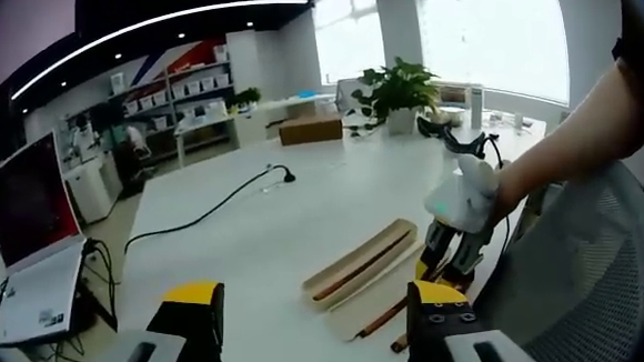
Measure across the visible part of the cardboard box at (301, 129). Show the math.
Physical span ≈ 30.1 cm
Opposite edges: (279, 132), (341, 125)
Span in the image = √((341 − 279)² + (132 − 125)²) = 62 px
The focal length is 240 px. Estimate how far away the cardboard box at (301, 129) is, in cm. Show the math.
Depth = focal length × physical span / span in the image = 240 × 30.1 / 62 = 116.5 cm
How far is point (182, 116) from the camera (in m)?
4.727
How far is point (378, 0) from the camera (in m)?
2.644
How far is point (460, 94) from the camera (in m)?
1.795
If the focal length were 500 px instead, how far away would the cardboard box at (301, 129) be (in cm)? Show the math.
Depth = focal length × physical span / span in the image = 500 × 30.1 / 62 = 242.7 cm
